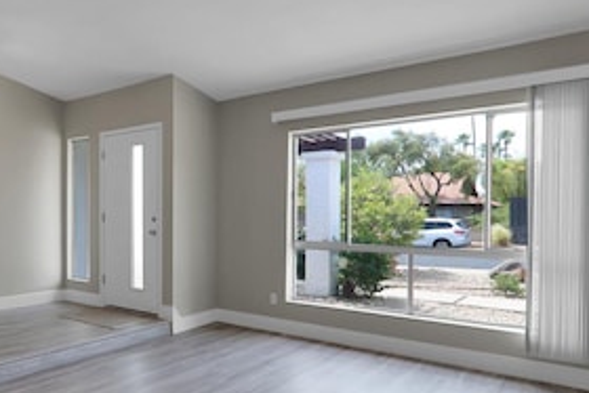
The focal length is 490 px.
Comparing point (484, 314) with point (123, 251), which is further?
point (123, 251)

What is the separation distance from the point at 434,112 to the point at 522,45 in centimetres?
77

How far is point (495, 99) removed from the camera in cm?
434

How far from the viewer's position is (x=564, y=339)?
13.1 feet

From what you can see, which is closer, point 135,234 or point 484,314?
point 484,314

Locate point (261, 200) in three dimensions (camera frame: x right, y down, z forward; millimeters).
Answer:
(-433, 54, 5416)

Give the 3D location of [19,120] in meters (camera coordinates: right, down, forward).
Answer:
(-3.32, -0.91, 5.39)

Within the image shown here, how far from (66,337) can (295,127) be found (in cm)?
306

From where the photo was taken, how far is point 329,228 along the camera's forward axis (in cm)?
525

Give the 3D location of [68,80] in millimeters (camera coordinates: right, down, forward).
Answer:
(-2648, -1334, 5318)

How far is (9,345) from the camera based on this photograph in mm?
3670

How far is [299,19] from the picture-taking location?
395cm

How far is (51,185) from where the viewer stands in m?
5.78

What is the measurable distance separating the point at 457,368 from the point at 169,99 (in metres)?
3.65

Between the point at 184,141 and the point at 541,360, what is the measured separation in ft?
12.2

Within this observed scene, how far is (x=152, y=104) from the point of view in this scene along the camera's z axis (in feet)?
17.0

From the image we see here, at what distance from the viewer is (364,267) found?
509 centimetres

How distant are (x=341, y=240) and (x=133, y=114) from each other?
2.65 meters

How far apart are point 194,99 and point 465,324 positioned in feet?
11.3

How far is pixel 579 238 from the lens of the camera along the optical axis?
399 centimetres

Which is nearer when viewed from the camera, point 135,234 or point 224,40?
point 224,40
